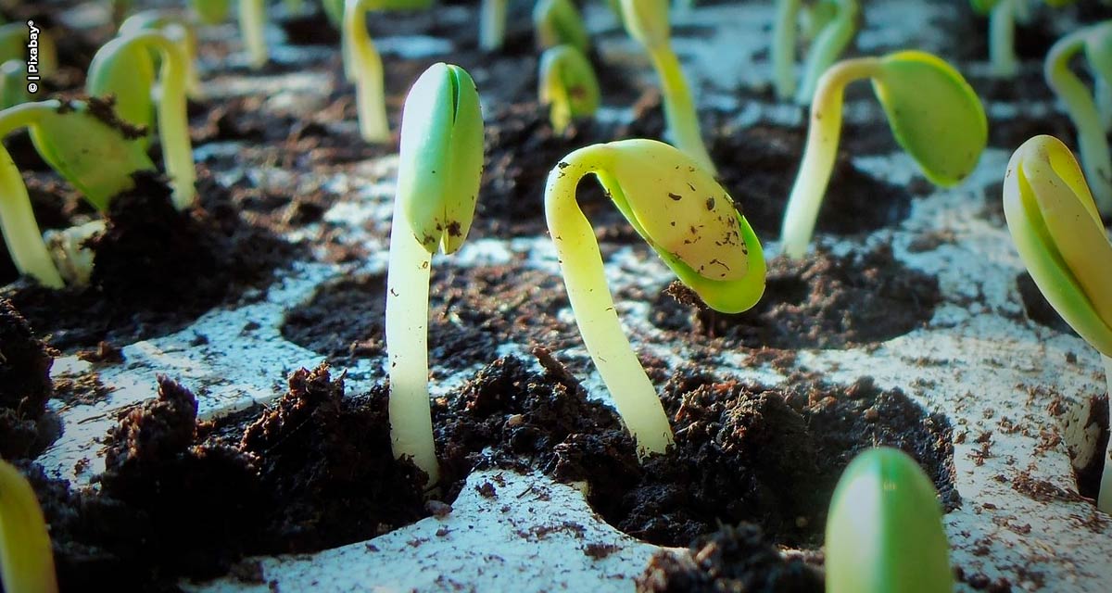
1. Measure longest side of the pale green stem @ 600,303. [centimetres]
3.3 centimetres or so.
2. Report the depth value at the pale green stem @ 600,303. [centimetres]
17.0 centimetres.
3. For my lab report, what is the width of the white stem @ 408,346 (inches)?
0.2 inches wide.
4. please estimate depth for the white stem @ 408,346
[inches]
6.7 inches or so.
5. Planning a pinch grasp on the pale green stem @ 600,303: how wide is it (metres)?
I'd estimate 0.004 metres.
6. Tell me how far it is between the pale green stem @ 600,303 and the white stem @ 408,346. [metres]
Around 0.022 metres, point to point.
